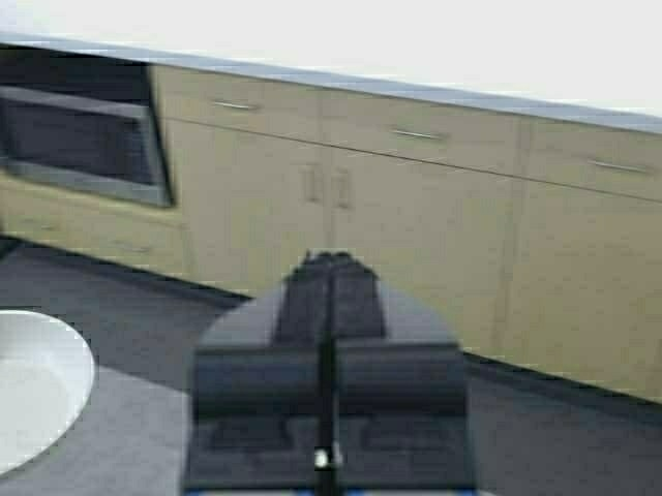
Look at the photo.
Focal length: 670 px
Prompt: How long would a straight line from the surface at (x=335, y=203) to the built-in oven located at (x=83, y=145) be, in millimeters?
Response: Around 744 mm.

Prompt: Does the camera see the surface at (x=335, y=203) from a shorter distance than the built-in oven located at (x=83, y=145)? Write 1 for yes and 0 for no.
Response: 1

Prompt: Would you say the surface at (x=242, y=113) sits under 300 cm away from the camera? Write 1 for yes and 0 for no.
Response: 1

